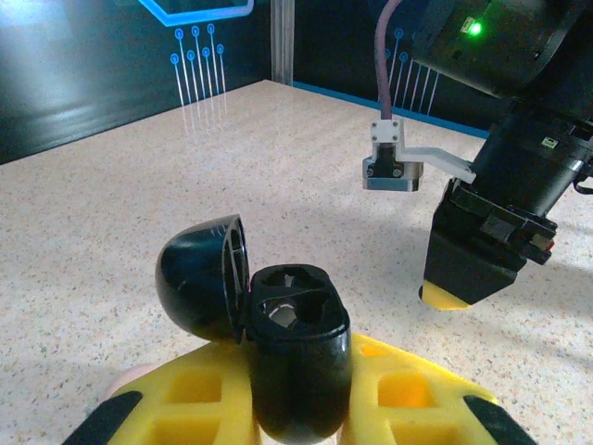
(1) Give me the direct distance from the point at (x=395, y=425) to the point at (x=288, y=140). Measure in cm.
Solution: 56 cm
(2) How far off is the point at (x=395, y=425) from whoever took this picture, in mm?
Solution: 54 mm
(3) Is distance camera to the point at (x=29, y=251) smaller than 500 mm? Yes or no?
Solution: Yes
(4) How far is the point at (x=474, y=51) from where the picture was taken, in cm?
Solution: 19 cm
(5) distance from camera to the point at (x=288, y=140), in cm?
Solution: 59 cm
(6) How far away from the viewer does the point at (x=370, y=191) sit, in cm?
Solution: 47 cm
